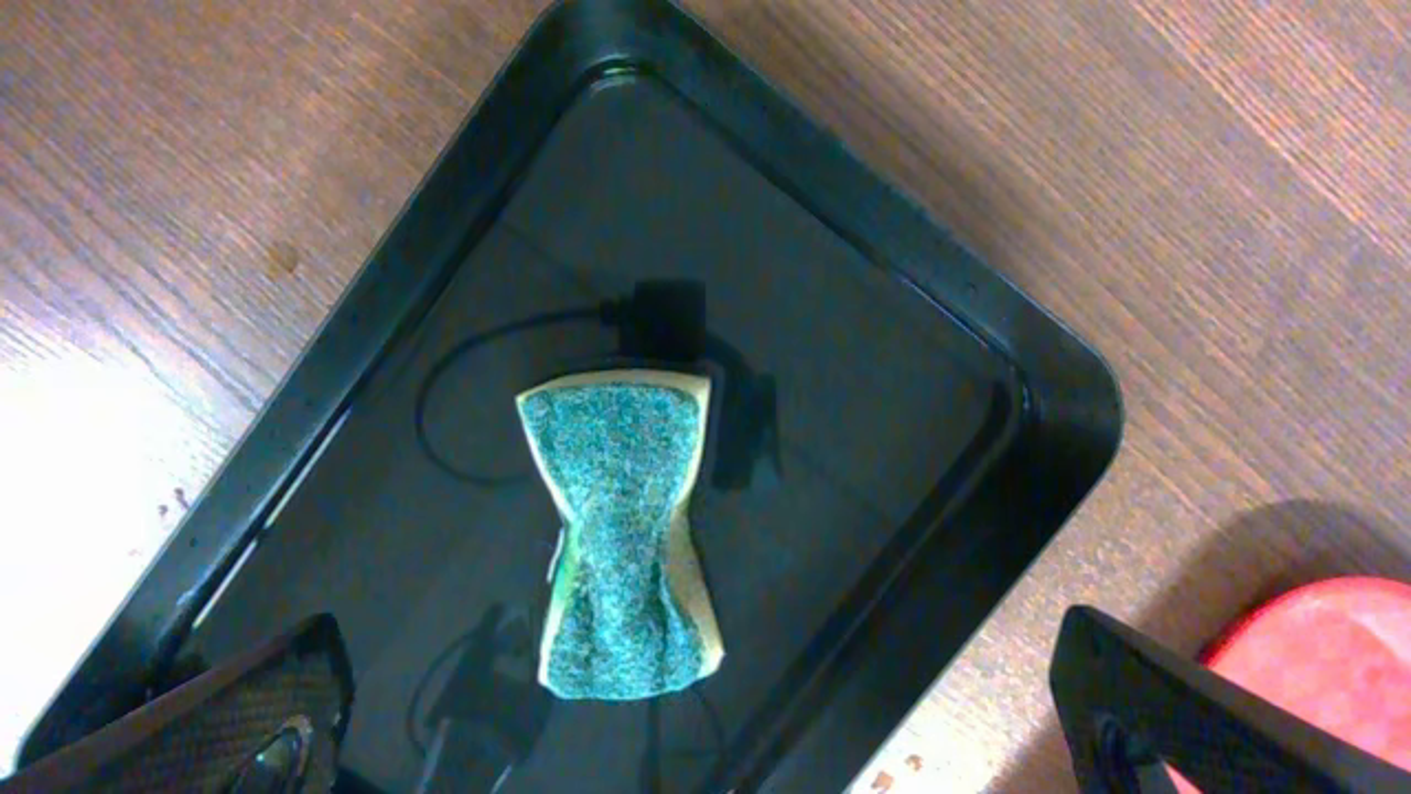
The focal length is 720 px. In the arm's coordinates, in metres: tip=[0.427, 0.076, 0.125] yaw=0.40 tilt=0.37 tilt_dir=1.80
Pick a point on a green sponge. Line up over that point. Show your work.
Green sponge: pixel (627, 534)
Where the gripper would land: (677, 488)
Offset right in the picture ≈ -0.013 m
Offset up in the picture ≈ -0.013 m
Picture right, in the arm's axes = (cos(yaw), sin(yaw)) = (cos(0.40), sin(0.40)) = (0.921, 0.389)
Picture up, in the arm's axes = (-sin(yaw), cos(yaw)) = (-0.389, 0.921)
Move = offset right × picture right + offset up × picture up = -0.013 × (0.921, 0.389) + (-0.013) × (-0.389, 0.921) = (-0.007, -0.017) m
New position = tip + move = (0.427, 0.076) + (-0.007, -0.017) = (0.420, 0.059) m
Distance to move = √((-0.007)² + (-0.017)²) = 0.018 m
Lined up before the move (within 0.02 m)? 0.018 < 0.02, so yes
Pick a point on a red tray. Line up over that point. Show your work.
Red tray: pixel (1323, 640)
Where the gripper would land: (677, 488)
Offset right in the picture ≈ 0.229 m
Offset up in the picture ≈ -0.062 m
Picture right, in the arm's axes = (cos(yaw), sin(yaw)) = (cos(0.40), sin(0.40)) = (0.921, 0.389)
Picture up, in the arm's axes = (-sin(yaw), cos(yaw)) = (-0.389, 0.921)
Move = offset right × picture right + offset up × picture up = 0.229 × (0.921, 0.389) + (-0.062) × (-0.389, 0.921) = (0.235, 0.032) m
New position = tip + move = (0.427, 0.076) + (0.235, 0.032) = (0.662, 0.108) m
Distance to move = √(0.235² + 0.032²) = 0.237 m
Lined up before the move (within 0.02 m)? 0.237 ≥ 0.02, so no
